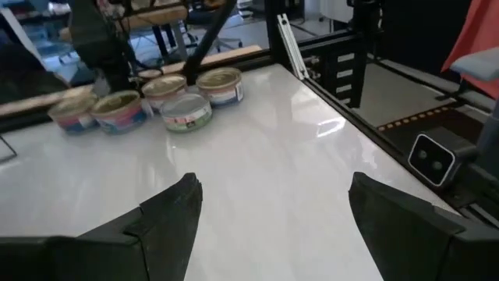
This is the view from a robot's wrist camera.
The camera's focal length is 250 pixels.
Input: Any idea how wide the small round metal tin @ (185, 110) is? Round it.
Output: 0.08 m
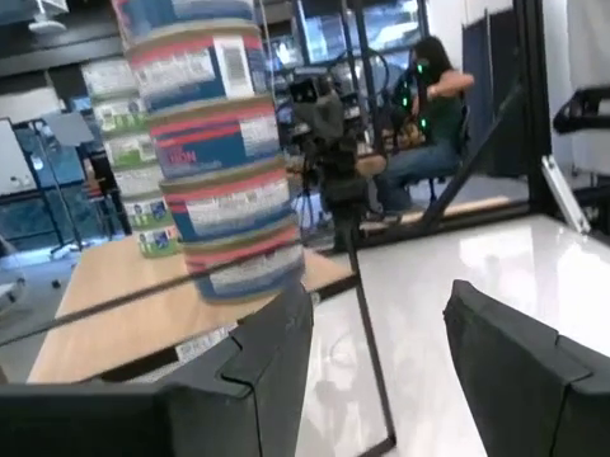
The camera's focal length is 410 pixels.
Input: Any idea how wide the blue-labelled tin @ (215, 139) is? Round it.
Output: 0.04 m
